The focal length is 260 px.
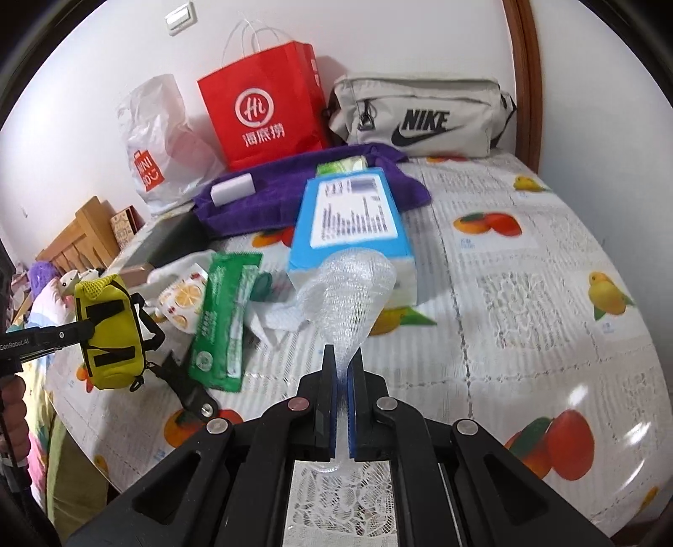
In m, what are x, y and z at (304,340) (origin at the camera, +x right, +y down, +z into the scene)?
(-0.030, 0.042, 0.200)

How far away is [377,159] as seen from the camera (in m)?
0.353

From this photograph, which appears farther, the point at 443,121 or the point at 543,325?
the point at 443,121

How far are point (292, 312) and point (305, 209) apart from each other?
0.309 ft

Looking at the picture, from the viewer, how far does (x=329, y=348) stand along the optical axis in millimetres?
117

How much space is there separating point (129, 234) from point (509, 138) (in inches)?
50.69

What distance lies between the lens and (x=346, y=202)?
22.3 cm

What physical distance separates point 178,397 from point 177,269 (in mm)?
129

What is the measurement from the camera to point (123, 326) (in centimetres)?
17.2

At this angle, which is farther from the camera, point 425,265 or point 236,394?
point 425,265

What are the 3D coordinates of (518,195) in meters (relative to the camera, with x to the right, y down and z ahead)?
(0.256, -0.132, 0.296)

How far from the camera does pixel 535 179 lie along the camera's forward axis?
13.07 inches

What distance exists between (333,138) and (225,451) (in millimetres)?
573

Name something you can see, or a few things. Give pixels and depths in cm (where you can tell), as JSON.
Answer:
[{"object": "blue tissue box", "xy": [348, 219], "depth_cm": 20.3}, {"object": "yellow pouch", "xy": [107, 332]}]

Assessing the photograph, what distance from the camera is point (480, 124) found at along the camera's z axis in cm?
36.5

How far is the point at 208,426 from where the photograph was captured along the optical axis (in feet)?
0.206

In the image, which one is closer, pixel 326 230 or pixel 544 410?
pixel 544 410

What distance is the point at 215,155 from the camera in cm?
50.0
